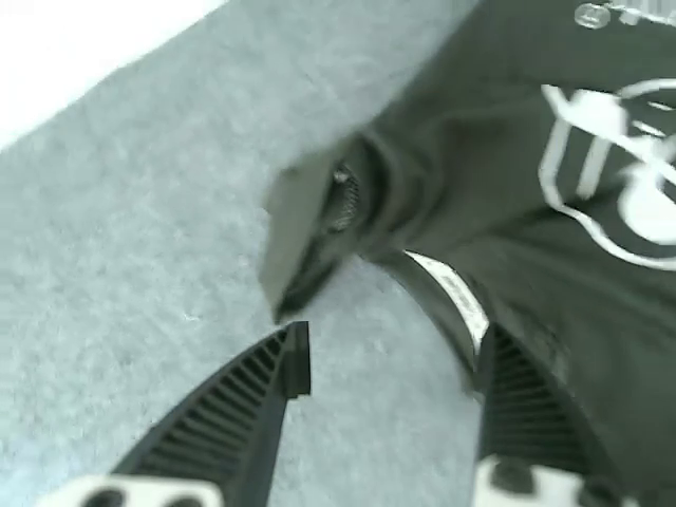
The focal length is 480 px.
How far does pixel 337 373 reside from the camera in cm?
27.9

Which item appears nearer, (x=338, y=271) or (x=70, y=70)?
(x=338, y=271)

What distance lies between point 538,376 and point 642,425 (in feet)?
0.50

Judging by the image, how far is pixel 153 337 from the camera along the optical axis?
313 millimetres

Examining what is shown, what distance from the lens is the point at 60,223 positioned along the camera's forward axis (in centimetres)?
34.1

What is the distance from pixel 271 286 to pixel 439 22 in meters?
0.19

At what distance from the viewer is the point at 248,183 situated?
30.6cm

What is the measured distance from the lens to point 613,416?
0.22 meters

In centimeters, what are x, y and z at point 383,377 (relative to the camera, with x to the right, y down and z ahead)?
(2.7, 7.0, 27.2)

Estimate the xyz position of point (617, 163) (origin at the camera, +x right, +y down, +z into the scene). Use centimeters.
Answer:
(13.6, -4.4, 23.1)

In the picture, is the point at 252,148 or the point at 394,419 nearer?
the point at 394,419

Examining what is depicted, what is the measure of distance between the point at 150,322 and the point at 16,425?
129 mm

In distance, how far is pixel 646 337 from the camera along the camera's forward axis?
0.22 meters

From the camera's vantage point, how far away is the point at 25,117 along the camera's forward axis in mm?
353

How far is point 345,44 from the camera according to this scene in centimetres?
29.7

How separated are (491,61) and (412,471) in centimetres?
22.6

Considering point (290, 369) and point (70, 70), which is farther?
point (70, 70)
